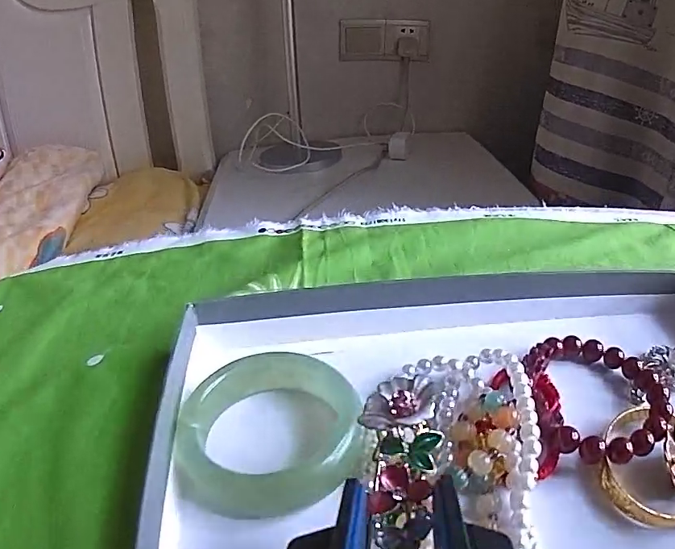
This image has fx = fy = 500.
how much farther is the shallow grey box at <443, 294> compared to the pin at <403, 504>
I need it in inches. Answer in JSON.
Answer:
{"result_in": 3.4}
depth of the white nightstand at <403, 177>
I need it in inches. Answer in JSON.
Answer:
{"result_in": 31.1}
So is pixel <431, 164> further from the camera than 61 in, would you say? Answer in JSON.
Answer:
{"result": false}
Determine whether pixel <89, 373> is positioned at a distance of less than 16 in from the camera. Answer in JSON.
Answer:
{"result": true}
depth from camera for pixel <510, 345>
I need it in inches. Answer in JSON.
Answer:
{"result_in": 9.4}
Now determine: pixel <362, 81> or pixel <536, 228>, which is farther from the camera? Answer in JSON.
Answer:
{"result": "pixel <362, 81>"}
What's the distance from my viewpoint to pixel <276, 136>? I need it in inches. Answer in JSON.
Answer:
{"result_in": 36.2}
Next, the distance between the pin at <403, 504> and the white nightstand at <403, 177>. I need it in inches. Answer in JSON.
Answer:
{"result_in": 26.7}
